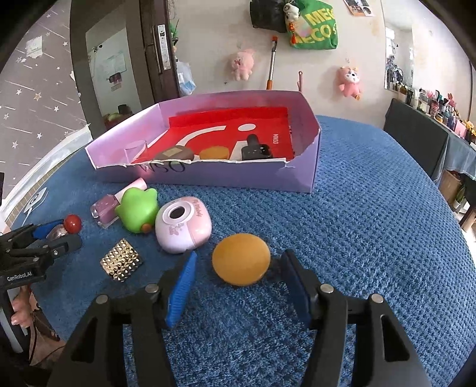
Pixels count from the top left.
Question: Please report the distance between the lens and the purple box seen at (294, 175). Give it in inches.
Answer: 6.3in.

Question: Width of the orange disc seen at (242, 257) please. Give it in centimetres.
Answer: 3.7cm.

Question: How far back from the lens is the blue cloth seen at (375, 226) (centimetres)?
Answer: 13.3cm.

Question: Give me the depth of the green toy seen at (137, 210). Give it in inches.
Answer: 5.6in.

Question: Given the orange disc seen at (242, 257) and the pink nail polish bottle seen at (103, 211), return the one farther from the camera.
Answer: The pink nail polish bottle.

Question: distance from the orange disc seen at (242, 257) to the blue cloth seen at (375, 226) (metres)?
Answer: 0.128m.

